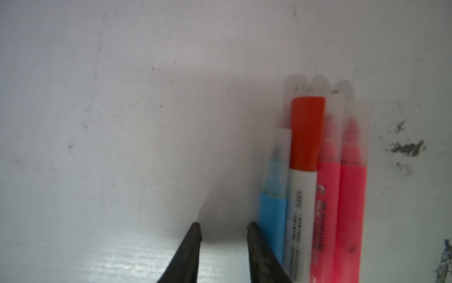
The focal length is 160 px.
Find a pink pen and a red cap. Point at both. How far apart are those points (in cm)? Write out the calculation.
Pink pen: pixel (353, 168), depth ≈ 9.2 cm
Red cap: pixel (308, 106), depth ≈ 8.6 cm
Gap across the image ≈ 4.4 cm
Depth gap = 9.2 − 8.6 = 0.6 cm
Straight-line distance = √(gap across the image² + depth gap²) = √(4.4² + 0.6²) = 4.4 cm
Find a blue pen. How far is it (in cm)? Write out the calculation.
Location: (273, 195)
Opposite edges: (260, 194), (286, 196)
Span in pixels = √((286 − 260)² + (196 − 194)²) = 26 px
Real span ≈ 1.5 cm
Distance from the camera = focal length × real span ÷ span in pixels = 160 × 1.5 ÷ 26 = 9.2 cm
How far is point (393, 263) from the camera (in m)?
0.111
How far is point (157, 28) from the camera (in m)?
0.090
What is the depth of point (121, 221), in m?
0.093
